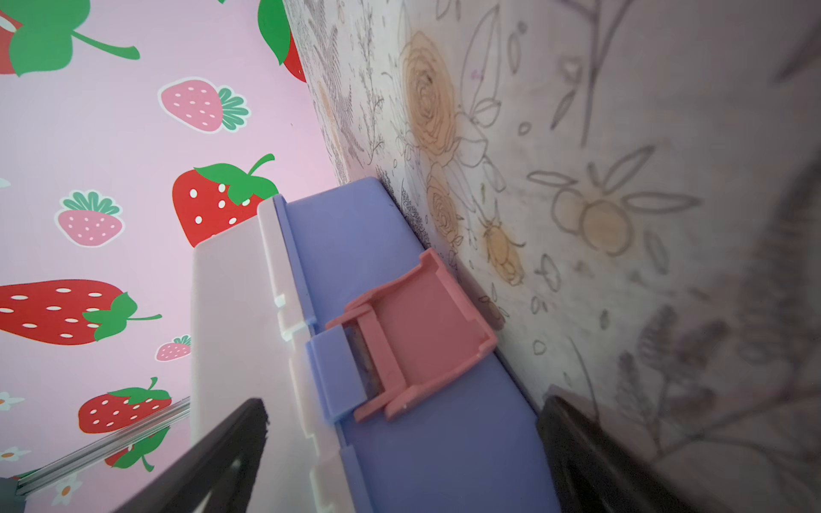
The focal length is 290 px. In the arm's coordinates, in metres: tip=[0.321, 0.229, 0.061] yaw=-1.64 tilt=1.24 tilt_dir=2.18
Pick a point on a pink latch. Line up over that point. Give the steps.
Pink latch: pixel (417, 337)
Spot straight below the gripper: (522, 348)
Gap right in the picture ≈ -0.022 m
Gap up in the picture ≈ -0.018 m (measured parallel to the ground, though from here the point appears above the landing spot)
Picture right, in the arm's axes = (cos(yaw), sin(yaw)) = (cos(-1.64), sin(-1.64)) = (-0.069, -0.998)
Picture up, in the arm's axes = (-sin(yaw), cos(yaw)) = (0.998, -0.069)
Move = gap right × picture right + gap up × picture up = -0.022 × (-0.069, -0.998) + (-0.018) × (0.998, -0.069) = (-0.016, 0.023) m
Target = tip + move = (0.321, 0.229) + (-0.016, 0.023) = (0.305, 0.252) m
Length of the move = √((-0.016)² + 0.023²) = 0.028 m
Lined up to begin with (within 0.02 m)? 0.028 ≥ 0.02, so no
